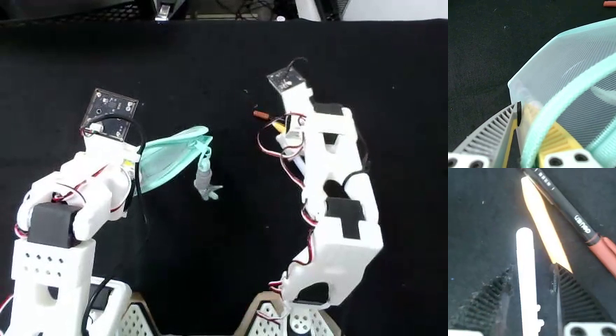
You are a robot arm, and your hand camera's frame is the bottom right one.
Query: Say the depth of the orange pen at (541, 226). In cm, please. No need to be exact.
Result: 13
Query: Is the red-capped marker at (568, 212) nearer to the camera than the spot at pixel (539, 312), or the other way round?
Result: red-capped marker at (568, 212)
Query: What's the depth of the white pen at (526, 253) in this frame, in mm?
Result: 123
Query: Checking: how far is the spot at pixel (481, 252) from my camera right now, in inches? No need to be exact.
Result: 5
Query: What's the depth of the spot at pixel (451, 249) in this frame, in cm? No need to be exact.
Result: 13
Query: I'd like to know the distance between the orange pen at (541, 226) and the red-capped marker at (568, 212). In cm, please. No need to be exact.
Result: 2
